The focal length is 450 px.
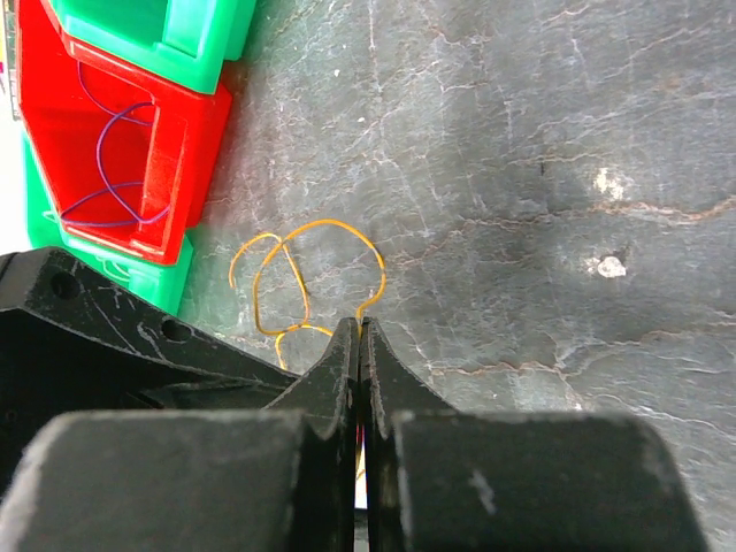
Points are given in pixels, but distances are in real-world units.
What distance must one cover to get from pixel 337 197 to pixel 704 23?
13.7 centimetres

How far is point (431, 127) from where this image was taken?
160mm

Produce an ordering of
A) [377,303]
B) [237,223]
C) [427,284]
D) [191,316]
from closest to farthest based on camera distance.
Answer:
1. [427,284]
2. [377,303]
3. [237,223]
4. [191,316]

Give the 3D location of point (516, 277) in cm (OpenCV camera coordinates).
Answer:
(4.8, 0.0, 14.4)

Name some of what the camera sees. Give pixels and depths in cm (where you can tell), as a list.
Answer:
- red bin (205,138): 24.2 cm
- cables (298,274)

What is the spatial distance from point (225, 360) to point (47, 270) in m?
0.055

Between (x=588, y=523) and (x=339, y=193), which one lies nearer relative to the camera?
(x=588, y=523)

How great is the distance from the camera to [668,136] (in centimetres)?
10.9

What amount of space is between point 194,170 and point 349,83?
0.362 ft

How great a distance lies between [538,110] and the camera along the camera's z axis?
0.432 feet

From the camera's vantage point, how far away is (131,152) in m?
0.331

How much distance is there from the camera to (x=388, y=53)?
0.170 meters

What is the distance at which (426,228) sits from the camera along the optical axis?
169 mm

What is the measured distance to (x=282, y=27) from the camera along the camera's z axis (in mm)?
215

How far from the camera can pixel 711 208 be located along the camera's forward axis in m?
0.105

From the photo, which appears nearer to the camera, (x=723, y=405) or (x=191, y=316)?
(x=723, y=405)

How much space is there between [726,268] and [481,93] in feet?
0.277

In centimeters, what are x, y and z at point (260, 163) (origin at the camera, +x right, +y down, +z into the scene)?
(-5.8, -6.2, 24.7)
